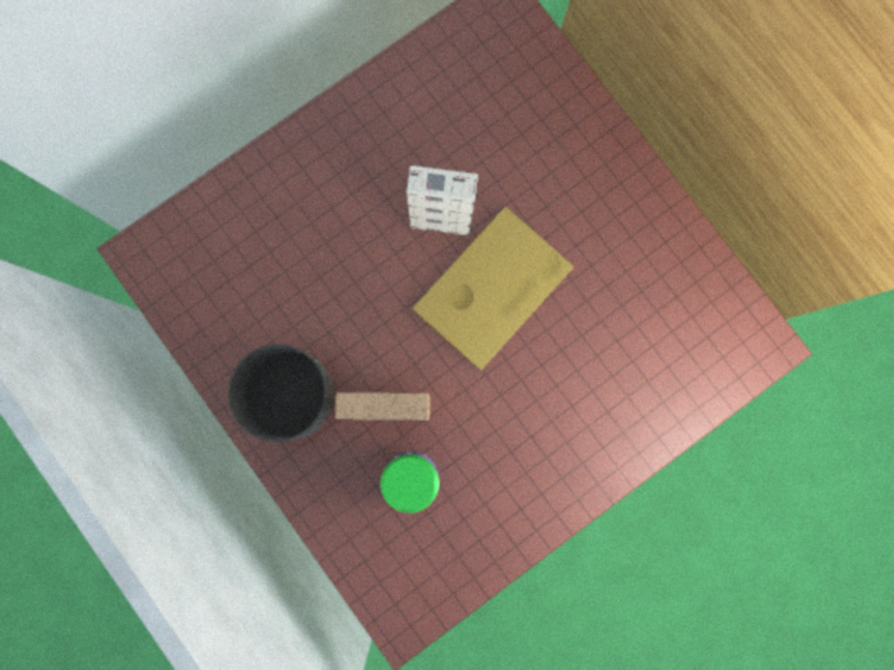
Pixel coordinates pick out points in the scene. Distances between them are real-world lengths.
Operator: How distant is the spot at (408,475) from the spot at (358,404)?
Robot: 5.0 inches
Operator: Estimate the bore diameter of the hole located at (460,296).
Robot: 1.5 inches
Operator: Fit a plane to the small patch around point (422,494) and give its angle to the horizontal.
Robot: 1 degree
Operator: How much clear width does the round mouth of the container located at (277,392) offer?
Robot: 4.8 inches
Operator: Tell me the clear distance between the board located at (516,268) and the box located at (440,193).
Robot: 0.5 inches
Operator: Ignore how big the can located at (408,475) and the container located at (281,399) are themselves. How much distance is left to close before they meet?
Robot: 4.3 inches
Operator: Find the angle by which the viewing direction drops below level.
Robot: 84 degrees
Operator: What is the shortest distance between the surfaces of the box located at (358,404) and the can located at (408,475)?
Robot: 1.7 inches
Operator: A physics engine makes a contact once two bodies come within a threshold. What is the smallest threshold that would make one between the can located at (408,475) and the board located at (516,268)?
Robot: 5.6 inches
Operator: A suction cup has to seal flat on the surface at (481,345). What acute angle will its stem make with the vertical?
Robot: 0 degrees
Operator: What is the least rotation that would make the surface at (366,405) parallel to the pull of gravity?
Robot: 90 degrees
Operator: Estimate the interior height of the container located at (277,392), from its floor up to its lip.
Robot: 3.6 inches
